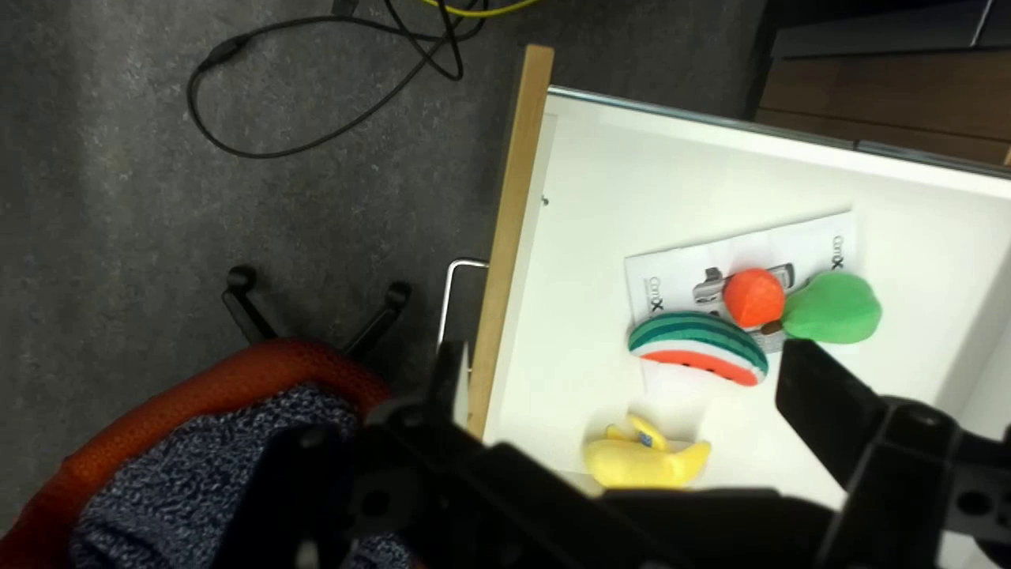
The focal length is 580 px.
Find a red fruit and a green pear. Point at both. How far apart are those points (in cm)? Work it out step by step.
Red fruit: at (753, 296), depth ~ 50.7 cm
Green pear: at (838, 308), depth ~ 50.3 cm
Difference in the image plane ~ 7.3 cm
Depth difference = 50.7 - 50.3 = 0.4 cm
Straight-line distance = sqrt(difference in the image plane**2 + depth difference**2) = sqrt(7.3**2 + 0.4**2) = 7.3 cm
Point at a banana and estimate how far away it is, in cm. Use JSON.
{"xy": [639, 463], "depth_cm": 57.5}
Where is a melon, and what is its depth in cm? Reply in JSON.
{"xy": [700, 347], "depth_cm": 51.2}
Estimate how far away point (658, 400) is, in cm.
59.3
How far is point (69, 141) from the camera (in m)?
1.193
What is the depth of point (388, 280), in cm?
130.4
